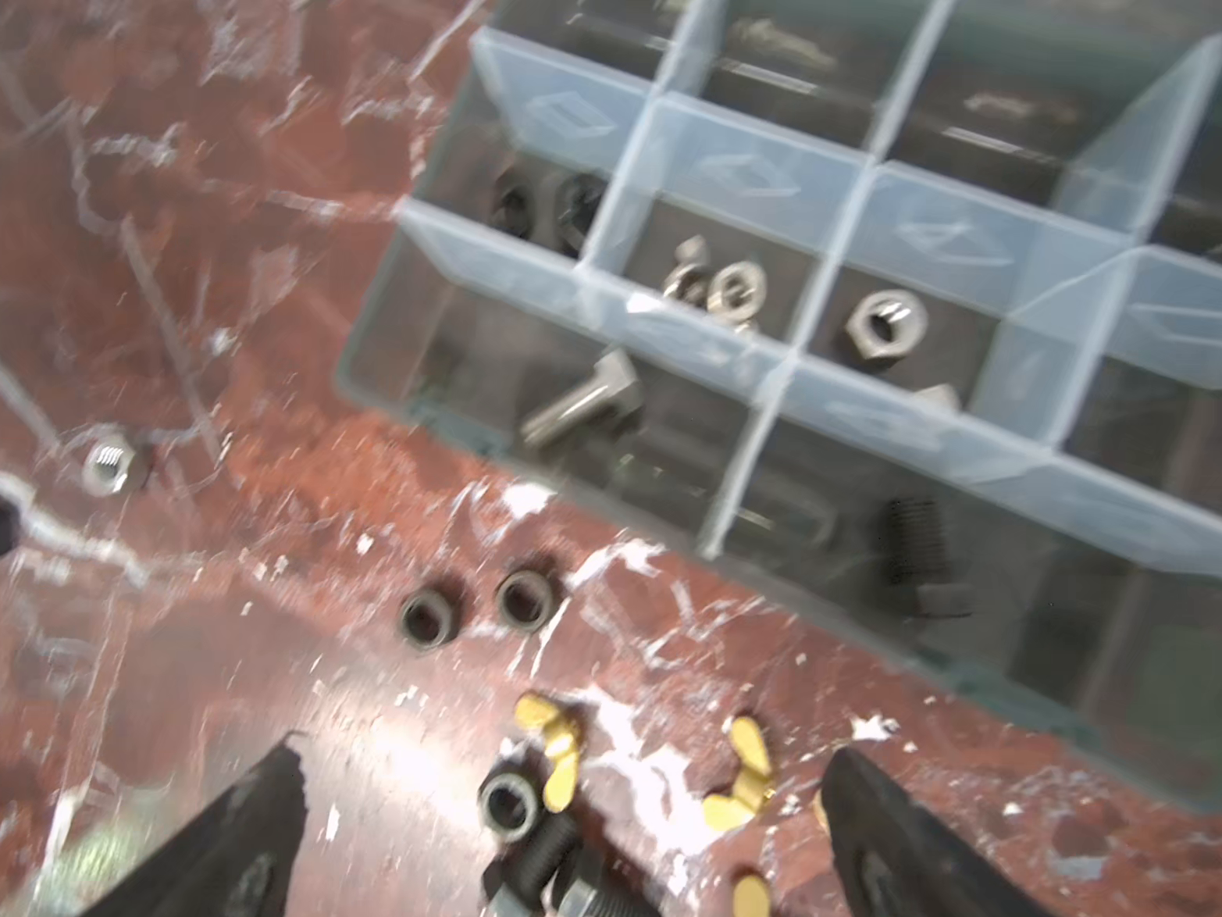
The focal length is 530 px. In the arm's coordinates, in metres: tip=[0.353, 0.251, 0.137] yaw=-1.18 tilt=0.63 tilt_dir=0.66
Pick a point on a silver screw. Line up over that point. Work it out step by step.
Silver screw: pixel (610, 392)
Spot straight below the gripper: (609, 646)
Gap right in the picture: about 0.004 m
Gap up in the picture: about 0.094 m
Picture right, in the arm's axes = (cos(yaw), sin(yaw)) = (cos(-1.18), sin(-1.18)) = (0.381, -0.925)
Picture up, in the arm's axes = (-sin(yaw), cos(yaw)) = (0.925, 0.381)
Move = gap right * picture right + gap up * picture up = 0.004 * (0.381, -0.925) + 0.094 * (0.925, 0.381) = (0.088, 0.032) m
Goal = tip + move = (0.353, 0.251) + (0.088, 0.032) = (0.441, 0.283) m
Length of the move = sqrt(0.088^2 + 0.032^2) = 0.094 m
Already lined up (within 0.02 m)? 0.094 >= 0.02, so no
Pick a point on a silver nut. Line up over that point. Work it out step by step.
Silver nut: pixel (115, 470)
Spot straight below the gripper: (609, 646)
Gap right in the picture: about -0.238 m
Gap up in the picture: about 0.073 m
Picture right, in the arm's axes = (cos(yaw), sin(yaw)) = (cos(-1.18), sin(-1.18)) = (0.381, -0.925)
Picture up, in the arm's axes = (-sin(yaw), cos(yaw)) = (0.925, 0.381)
Move = gap right * picture right + gap up * picture up = -0.238 * (0.381, -0.925) + 0.073 * (0.925, 0.381) = (-0.023, 0.248) m
Goal = tip + move = (0.353, 0.251) + (-0.023, 0.248) = (0.330, 0.499) m
Length of the move = sqrt((-0.023)^2 + 0.248^2) = 0.249 m
Already lined up (within 0.02 m)? 0.249 >= 0.02, so no
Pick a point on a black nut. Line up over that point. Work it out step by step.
Black nut: pixel (428, 616)
Spot straight below the gripper: (609, 646)
Gap right in the picture: about -0.077 m
Gap up in the picture: about 0.010 m
Picture right, in the arm's axes = (cos(yaw), sin(yaw)) = (cos(-1.18), sin(-1.18)) = (0.381, -0.925)
Picture up, in the arm's axes = (-sin(yaw), cos(yaw)) = (0.925, 0.381)
Move = gap right * picture right + gap up * picture up = -0.077 * (0.381, -0.925) + 0.010 * (0.925, 0.381) = (-0.020, 0.075) m
Goal = tip + move = (0.353, 0.251) + (-0.020, 0.075) = (0.333, 0.326) m
Length of the move = sqrt((-0.020)^2 + 0.075^2) = 0.078 m
Already lined up (within 0.02 m)? 0.078 >= 0.02, so no
